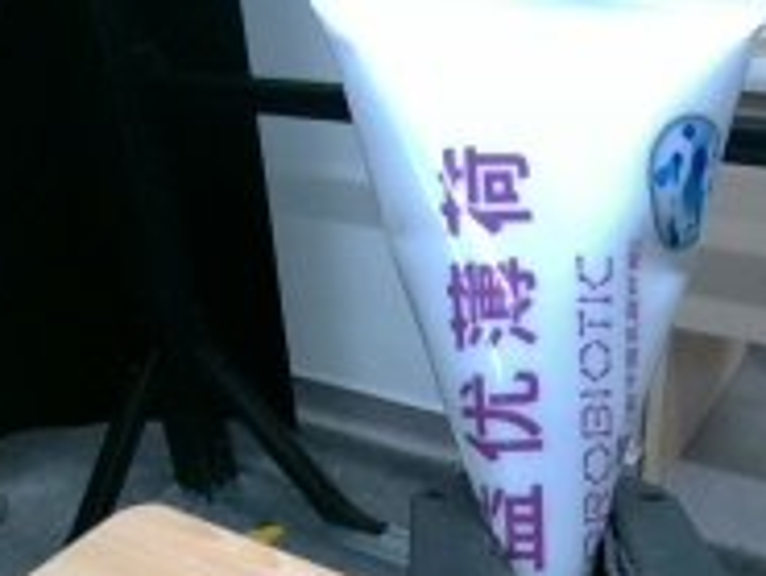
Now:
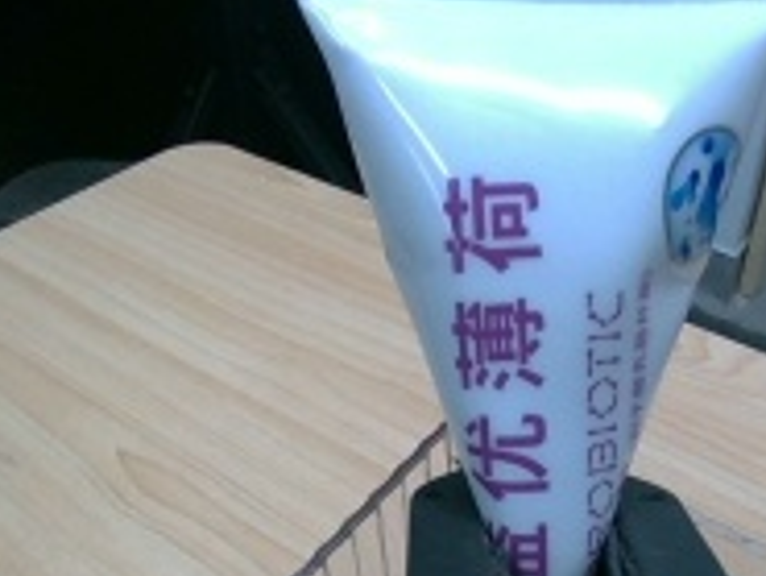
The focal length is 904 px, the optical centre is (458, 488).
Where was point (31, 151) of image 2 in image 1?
out of view
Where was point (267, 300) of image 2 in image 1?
out of view
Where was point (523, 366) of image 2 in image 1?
moved
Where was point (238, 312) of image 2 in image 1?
out of view
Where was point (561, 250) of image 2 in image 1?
moved
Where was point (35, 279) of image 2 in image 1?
out of view
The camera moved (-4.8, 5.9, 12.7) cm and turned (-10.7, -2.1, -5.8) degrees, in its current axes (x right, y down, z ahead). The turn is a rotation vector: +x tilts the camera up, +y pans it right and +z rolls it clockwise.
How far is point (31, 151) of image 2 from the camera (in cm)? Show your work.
Match in image 1: out of view, so can't triangulate
Estimated depth ≈ 144.7 cm
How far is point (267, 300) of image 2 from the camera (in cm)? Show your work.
Match in image 1: out of view, so can't triangulate
Estimated depth ≈ 37.0 cm
